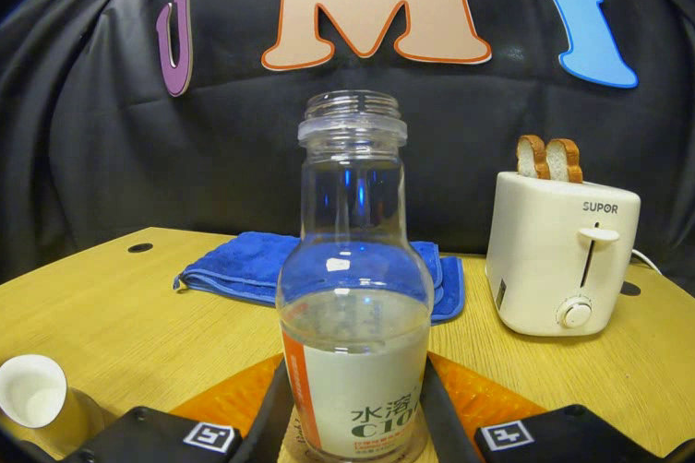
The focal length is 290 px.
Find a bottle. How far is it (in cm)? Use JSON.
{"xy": [353, 277], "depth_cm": 9.3}
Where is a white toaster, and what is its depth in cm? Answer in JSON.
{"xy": [563, 221], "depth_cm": 19.9}
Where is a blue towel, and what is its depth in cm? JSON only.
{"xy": [234, 272], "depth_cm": 35.7}
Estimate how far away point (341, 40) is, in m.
0.38
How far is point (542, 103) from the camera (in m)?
0.34
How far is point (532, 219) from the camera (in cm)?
22.0
